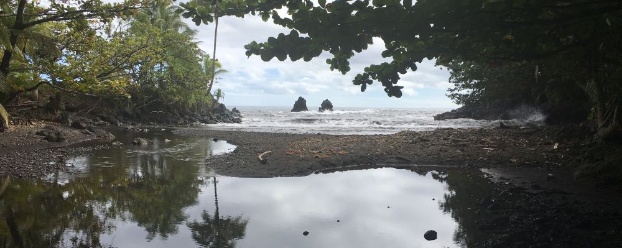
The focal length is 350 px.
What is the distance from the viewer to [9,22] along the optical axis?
1085cm

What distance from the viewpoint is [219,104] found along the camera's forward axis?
132ft

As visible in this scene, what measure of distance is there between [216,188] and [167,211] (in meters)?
1.60

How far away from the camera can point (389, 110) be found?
6506 cm

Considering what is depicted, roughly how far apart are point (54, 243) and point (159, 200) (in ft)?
6.56

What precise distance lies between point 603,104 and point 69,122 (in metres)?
22.8

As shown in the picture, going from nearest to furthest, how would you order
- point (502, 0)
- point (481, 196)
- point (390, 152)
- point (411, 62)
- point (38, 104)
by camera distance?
point (502, 0), point (411, 62), point (481, 196), point (390, 152), point (38, 104)

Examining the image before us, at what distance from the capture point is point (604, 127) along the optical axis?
927 cm

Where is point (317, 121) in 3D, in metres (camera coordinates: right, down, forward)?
(0.63, -0.24, 34.31)

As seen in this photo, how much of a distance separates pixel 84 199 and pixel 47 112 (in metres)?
16.1

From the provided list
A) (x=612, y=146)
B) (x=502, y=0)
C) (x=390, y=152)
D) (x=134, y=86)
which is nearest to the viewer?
(x=502, y=0)

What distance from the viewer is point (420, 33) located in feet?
11.3

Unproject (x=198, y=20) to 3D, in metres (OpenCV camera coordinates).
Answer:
(-1.09, -1.01, 3.43)

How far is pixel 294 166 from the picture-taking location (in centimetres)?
888

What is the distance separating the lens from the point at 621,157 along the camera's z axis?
6426 mm

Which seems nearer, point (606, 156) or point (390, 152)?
point (606, 156)

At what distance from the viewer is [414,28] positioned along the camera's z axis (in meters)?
3.36

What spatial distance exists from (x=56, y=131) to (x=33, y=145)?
7.93 ft

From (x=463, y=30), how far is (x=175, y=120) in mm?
28582

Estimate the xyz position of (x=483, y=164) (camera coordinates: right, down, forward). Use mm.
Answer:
(4452, 1043, 9148)

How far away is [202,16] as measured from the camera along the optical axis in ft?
11.3

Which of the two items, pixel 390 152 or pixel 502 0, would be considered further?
pixel 390 152

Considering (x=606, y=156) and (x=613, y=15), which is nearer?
(x=613, y=15)
